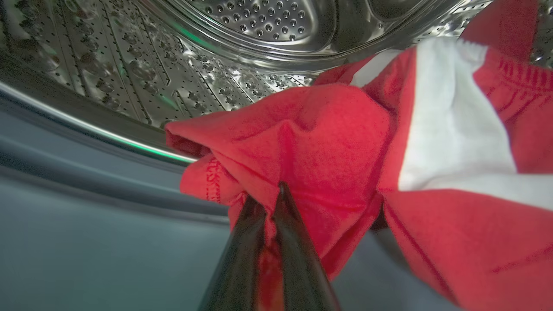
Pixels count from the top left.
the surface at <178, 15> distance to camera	0.281 m
